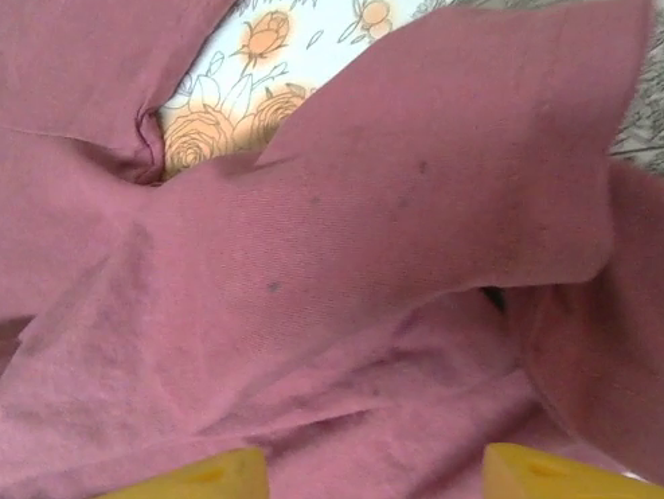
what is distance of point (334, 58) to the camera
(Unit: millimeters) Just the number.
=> 195
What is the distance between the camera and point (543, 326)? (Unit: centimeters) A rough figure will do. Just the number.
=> 13
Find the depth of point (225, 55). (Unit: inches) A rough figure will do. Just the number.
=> 9
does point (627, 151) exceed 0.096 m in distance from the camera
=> yep
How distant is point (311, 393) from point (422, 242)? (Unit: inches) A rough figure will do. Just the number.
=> 3
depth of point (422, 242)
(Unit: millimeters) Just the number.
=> 115
